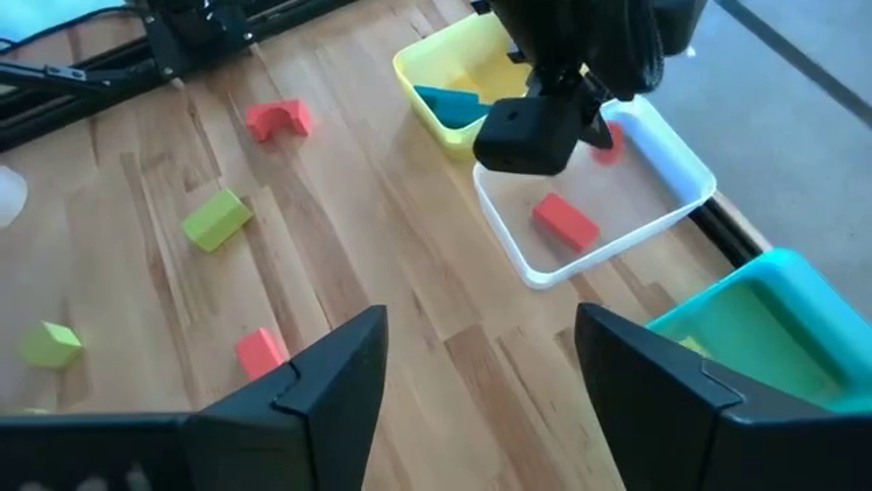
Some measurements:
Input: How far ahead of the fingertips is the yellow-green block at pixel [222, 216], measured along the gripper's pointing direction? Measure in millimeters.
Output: 335 mm
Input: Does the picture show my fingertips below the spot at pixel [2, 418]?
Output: No
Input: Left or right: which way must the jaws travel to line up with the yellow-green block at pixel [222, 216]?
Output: Left
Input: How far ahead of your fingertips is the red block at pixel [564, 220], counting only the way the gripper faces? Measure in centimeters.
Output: 31.6 cm
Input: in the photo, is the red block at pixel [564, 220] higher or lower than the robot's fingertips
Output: Higher
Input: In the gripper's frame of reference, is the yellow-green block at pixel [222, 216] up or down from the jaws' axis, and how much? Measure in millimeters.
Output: Down by 72 mm
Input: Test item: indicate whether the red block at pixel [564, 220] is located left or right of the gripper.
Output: Right
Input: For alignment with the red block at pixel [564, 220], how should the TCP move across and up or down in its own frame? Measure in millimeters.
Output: Right by 106 mm / down by 71 mm
